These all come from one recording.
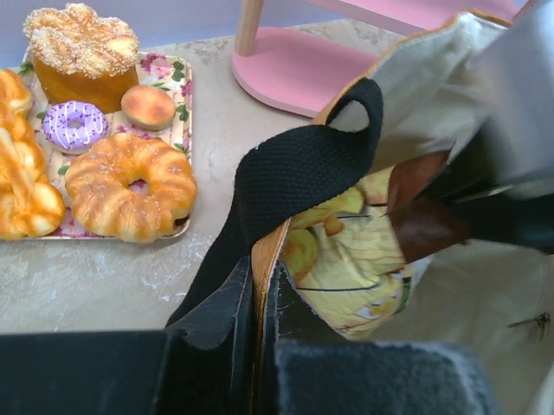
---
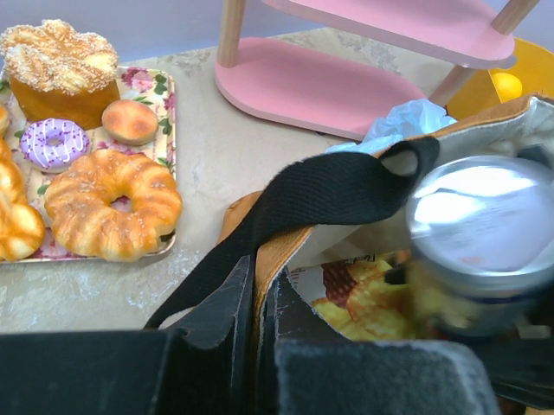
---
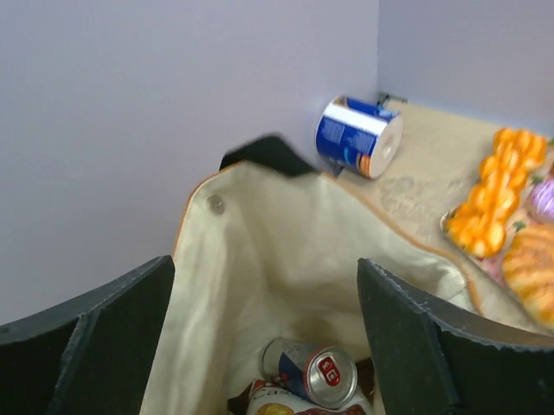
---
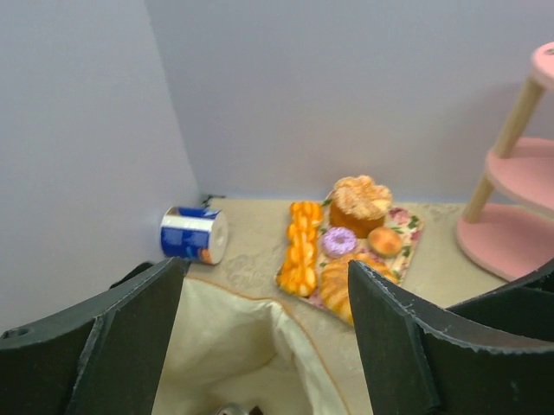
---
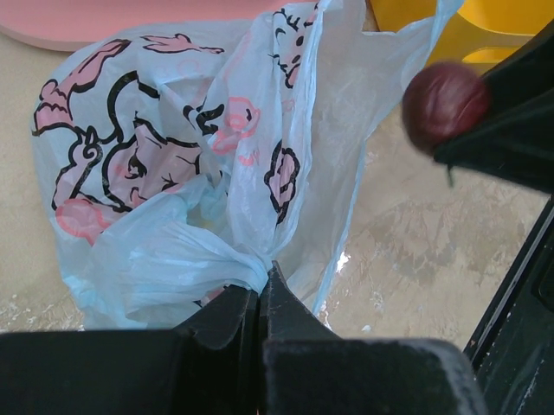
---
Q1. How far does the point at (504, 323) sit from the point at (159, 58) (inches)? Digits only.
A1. 17.7

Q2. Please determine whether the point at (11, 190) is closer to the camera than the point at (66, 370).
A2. no

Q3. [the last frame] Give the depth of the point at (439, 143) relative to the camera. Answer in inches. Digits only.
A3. 8.5

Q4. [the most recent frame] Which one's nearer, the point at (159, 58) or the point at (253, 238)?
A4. point at (253, 238)

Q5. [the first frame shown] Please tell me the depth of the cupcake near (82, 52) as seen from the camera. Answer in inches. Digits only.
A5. 14.9

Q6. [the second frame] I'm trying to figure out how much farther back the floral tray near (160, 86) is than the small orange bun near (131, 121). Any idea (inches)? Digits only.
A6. 3.4

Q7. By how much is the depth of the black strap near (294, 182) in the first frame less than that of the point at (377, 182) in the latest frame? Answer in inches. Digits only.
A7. 11.1

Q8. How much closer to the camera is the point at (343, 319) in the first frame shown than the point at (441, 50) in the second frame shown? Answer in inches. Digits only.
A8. 7.7

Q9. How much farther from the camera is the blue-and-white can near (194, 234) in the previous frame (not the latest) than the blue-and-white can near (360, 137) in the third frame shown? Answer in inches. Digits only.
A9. 5.0

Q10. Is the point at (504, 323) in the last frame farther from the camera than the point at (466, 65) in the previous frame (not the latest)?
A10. no

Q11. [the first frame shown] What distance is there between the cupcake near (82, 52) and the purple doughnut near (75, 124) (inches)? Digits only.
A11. 3.2

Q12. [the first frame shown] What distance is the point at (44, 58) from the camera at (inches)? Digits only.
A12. 14.5

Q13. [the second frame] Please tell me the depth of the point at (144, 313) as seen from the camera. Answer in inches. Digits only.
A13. 13.9

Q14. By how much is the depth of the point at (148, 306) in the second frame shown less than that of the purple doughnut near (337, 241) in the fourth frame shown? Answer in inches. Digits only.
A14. 12.0

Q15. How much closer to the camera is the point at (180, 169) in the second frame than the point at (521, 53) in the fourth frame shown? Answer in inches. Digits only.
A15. 3.6

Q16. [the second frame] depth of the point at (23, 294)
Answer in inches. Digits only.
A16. 13.1

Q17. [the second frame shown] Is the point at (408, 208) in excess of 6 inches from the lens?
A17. no

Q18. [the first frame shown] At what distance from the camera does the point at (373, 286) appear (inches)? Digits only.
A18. 7.8

